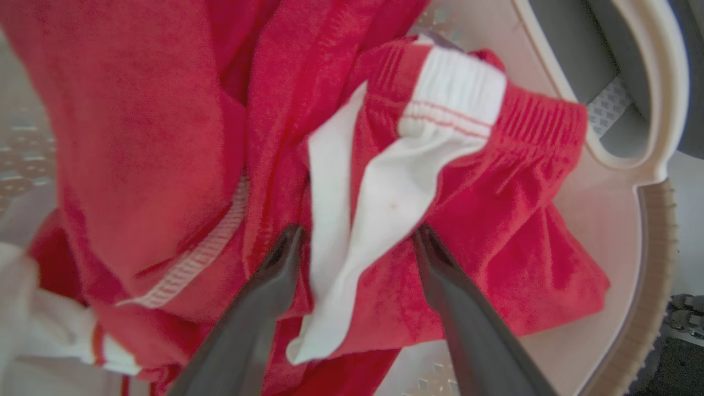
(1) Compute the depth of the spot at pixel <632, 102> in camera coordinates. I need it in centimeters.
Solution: 27.0
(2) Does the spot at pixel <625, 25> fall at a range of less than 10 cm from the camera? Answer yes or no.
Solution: No.
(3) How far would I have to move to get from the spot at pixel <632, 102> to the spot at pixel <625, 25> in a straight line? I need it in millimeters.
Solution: 85
